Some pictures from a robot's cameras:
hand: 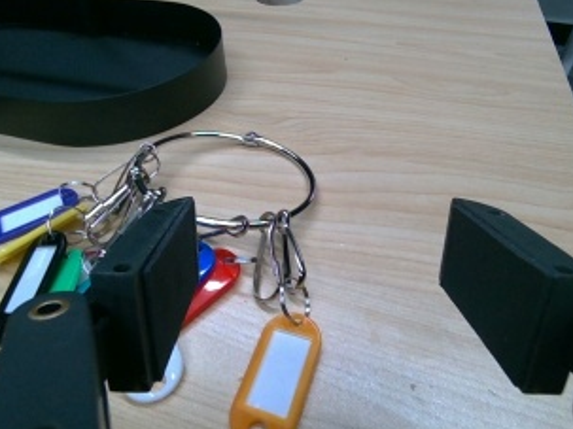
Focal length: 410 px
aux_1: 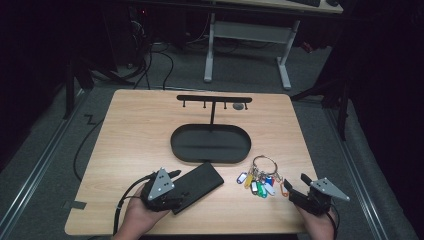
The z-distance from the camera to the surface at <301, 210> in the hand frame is 187 mm.
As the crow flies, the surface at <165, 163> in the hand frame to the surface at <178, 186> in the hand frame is 23 mm.
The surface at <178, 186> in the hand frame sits 214 mm from the camera.
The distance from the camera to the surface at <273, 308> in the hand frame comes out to 161 mm.
